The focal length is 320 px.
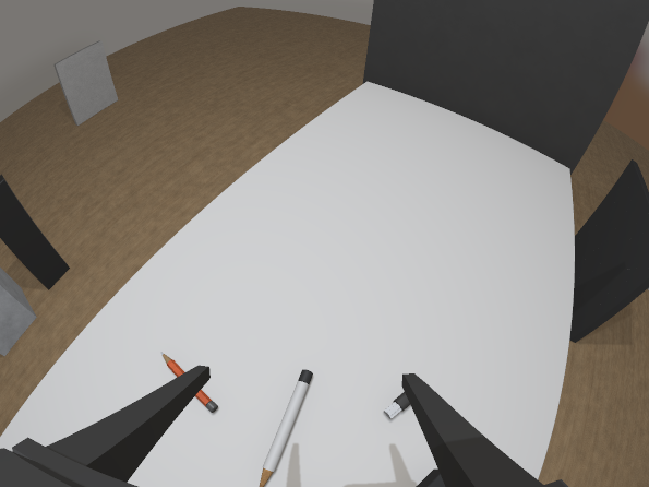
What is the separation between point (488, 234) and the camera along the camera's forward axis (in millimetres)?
465

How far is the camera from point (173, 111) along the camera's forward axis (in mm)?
2112

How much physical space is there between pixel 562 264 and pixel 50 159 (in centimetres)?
286.8

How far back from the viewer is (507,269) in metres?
0.425

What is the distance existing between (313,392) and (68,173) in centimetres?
227.9

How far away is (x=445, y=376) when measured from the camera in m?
0.330

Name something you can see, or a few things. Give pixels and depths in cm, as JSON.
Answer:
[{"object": "plug", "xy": [397, 405], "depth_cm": 29.9}, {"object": "pencil", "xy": [202, 395], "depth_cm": 29.5}, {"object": "marker", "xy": [285, 427], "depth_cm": 28.1}]

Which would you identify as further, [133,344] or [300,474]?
[133,344]

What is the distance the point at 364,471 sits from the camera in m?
0.266

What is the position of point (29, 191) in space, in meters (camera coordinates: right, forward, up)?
(-2.034, 1.561, 0.339)

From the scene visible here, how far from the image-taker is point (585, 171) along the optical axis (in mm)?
2012

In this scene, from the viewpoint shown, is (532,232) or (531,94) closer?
(532,232)

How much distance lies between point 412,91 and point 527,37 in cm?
32.0

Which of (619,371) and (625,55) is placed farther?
(619,371)

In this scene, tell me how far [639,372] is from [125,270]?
2.588m

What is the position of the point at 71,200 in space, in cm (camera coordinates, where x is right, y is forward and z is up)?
(-152.4, 152.3, 24.7)

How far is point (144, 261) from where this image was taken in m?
1.311

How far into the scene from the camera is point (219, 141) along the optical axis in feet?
6.151
